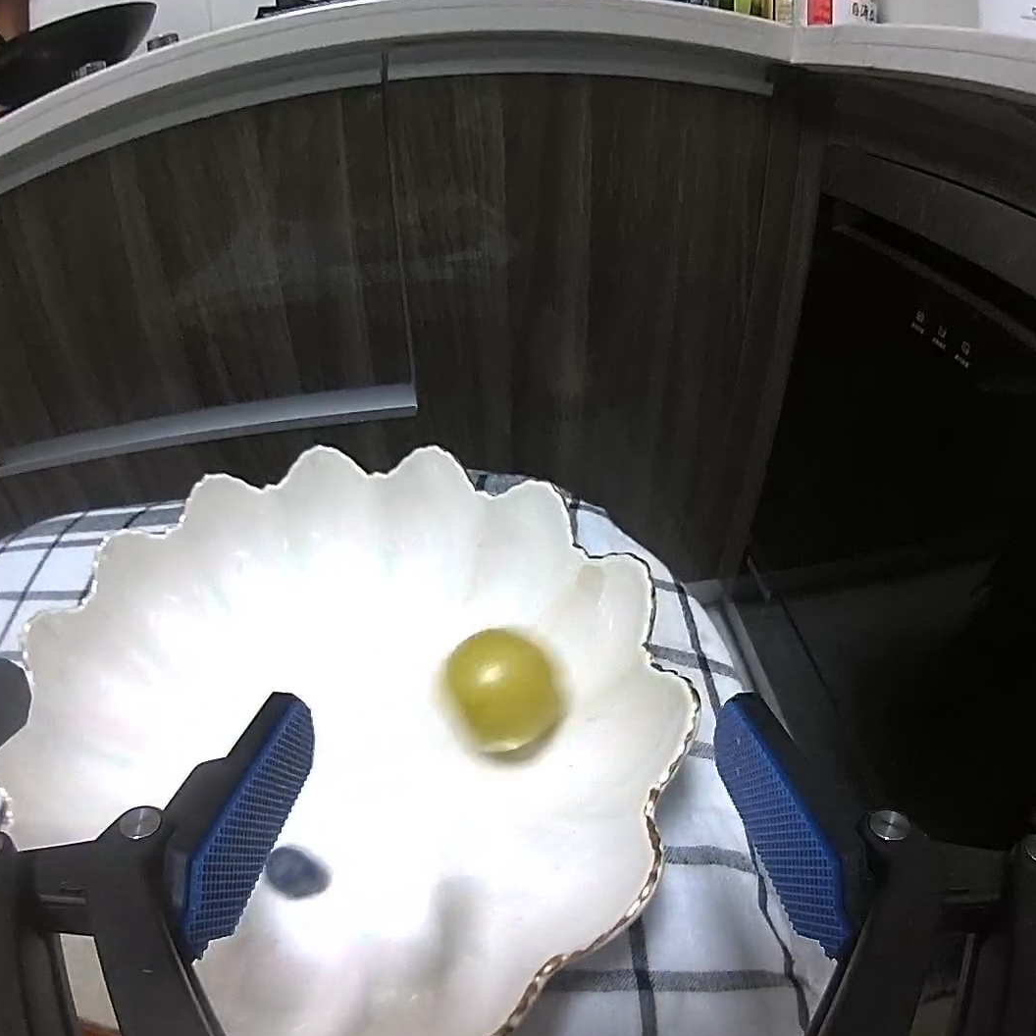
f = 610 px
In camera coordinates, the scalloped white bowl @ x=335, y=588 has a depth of thirty centimetres.
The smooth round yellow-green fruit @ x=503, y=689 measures four centimetres across.
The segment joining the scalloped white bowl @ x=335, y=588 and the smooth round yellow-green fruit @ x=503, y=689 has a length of twelve centimetres.
